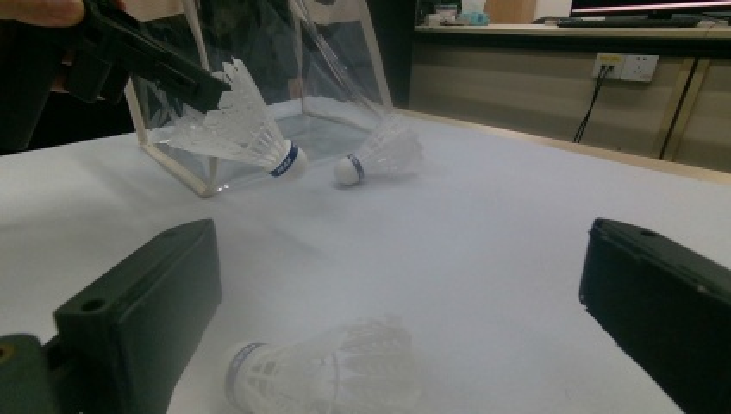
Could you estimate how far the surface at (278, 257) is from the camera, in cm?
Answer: About 25.2 cm.
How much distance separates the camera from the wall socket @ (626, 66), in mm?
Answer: About 1193 mm.
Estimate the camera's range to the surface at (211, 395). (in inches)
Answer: About 6.4 in.
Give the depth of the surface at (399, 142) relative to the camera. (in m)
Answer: About 0.342 m.
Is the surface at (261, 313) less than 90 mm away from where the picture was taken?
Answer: No.
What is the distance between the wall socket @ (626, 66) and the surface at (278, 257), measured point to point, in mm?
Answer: About 1388 mm.
